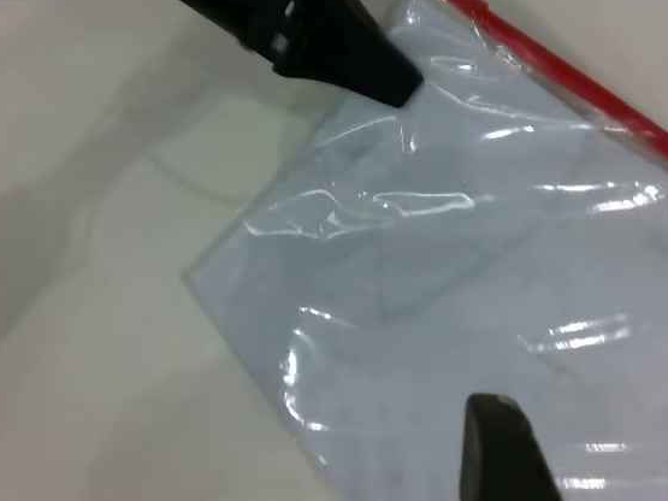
The camera is separated from the zipper at column 556, row 70 by 15.8 inches.
Measured point to point, the spot at pixel column 158, row 6 and the bag at column 448, row 299 are 13.4 inches apart.
Given the spot at pixel column 492, row 71 and the spot at pixel column 130, row 166, the farther one from the lens is the spot at pixel column 130, row 166.
By my estimate, the bag at column 448, row 299 is 14.5 inches from the camera.
Of the spot at pixel column 158, row 6 and the spot at pixel column 386, row 428, the more distant from the viewpoint is the spot at pixel column 158, row 6.
The camera sees the spot at pixel column 429, row 118 at a depth of 16.5 inches.
In this image, the depth of the spot at pixel column 592, row 83 is roughly 15.3 inches.
